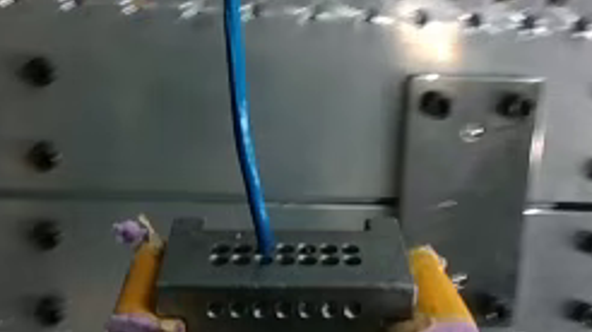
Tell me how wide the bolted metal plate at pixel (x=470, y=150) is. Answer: It measures about 0.047 m.
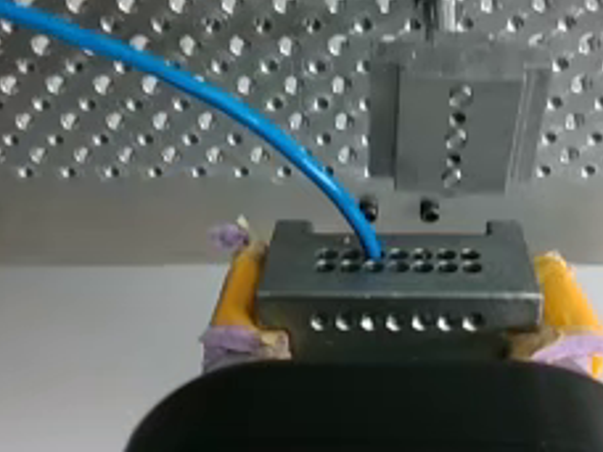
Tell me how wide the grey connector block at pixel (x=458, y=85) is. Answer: It measures about 0.043 m.
